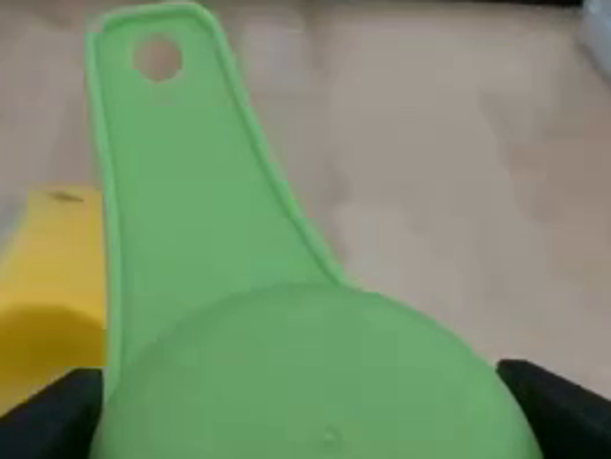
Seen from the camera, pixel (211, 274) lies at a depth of 11.0 cm.
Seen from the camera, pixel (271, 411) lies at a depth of 7.5 cm.
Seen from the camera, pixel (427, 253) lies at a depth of 34.2 cm.
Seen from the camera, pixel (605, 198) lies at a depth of 38.8 cm.
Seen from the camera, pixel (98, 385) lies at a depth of 9.7 cm.
